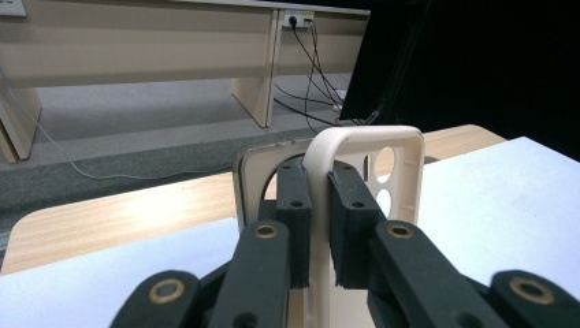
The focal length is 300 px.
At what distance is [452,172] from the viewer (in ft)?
1.431

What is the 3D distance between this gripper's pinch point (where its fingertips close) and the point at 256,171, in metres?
0.039

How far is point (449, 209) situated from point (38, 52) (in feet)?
4.929

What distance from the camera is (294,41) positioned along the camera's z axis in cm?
156.9

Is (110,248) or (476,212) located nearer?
(110,248)

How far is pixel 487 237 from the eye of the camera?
33.1cm

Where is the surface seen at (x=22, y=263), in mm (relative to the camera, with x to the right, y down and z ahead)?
(-233, 87, 258)

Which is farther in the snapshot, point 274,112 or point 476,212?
point 274,112

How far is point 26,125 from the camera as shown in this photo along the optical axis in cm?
142.7

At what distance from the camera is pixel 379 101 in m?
1.536

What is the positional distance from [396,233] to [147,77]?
1539mm

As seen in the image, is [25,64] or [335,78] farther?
[335,78]

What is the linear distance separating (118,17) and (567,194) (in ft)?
4.872

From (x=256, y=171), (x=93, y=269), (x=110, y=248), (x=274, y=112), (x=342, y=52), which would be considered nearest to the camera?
(x=256, y=171)

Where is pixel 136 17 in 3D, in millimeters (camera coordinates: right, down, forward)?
(-633, -611, 1222)

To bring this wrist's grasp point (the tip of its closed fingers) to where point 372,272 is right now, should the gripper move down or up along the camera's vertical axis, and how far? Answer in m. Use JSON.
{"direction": "down", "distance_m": 0.021}

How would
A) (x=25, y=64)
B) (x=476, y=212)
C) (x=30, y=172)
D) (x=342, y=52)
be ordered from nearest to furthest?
(x=476, y=212) → (x=25, y=64) → (x=30, y=172) → (x=342, y=52)

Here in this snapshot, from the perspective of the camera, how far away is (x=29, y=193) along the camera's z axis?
118.9 centimetres

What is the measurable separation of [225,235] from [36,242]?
177mm

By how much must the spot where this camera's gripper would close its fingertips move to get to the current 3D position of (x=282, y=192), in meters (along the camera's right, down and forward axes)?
(-0.012, 0.002, -0.026)

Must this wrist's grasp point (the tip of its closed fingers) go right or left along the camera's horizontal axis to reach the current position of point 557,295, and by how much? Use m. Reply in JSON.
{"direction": "right", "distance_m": 0.038}

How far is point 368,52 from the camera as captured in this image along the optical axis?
1406 mm

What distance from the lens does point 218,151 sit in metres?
1.584

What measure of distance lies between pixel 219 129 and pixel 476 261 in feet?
5.323

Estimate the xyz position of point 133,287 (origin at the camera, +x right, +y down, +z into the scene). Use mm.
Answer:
(-123, 98, 233)

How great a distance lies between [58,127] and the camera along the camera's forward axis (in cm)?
157.2

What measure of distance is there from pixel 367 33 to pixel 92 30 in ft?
3.828
